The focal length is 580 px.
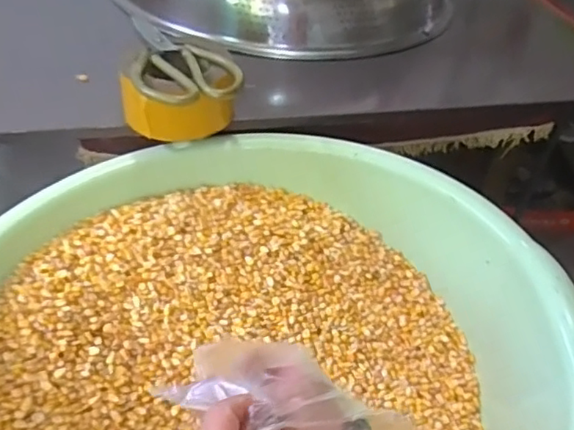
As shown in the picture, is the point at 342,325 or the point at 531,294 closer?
the point at 531,294

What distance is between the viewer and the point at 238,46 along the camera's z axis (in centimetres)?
91.5

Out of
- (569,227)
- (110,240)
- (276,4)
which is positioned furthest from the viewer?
(569,227)

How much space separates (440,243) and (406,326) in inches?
4.03

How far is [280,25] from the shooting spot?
36.85 inches

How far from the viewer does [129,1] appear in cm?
92.7

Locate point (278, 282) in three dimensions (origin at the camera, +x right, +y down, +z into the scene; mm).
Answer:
(-9, 77, 660)

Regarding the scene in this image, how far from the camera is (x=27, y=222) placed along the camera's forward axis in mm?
599

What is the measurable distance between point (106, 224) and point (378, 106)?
58.64 inches

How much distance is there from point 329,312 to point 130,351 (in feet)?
0.706

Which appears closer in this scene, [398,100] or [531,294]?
[531,294]

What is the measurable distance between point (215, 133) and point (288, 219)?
129 mm

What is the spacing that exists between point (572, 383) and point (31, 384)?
461mm

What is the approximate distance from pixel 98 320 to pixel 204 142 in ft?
0.768

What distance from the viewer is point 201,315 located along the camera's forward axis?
62.5cm

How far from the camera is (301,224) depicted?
0.696m

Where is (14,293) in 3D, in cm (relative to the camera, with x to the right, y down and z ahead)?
(-25.6, 7.6, 57.3)

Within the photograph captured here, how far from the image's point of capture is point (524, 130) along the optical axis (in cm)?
88.5

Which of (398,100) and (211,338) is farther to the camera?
(398,100)

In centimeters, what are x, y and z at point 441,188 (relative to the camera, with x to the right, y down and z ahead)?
(17.0, -2.8, 63.0)

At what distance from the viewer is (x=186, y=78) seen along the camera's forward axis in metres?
0.624

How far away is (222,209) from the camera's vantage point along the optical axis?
68.8cm

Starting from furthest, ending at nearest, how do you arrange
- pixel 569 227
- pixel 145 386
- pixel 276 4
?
1. pixel 569 227
2. pixel 276 4
3. pixel 145 386
